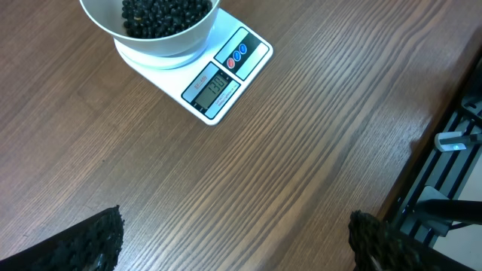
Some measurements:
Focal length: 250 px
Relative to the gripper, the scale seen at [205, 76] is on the left.
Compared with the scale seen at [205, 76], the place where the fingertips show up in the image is lower.
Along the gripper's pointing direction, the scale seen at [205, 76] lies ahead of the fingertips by 26.9 cm.
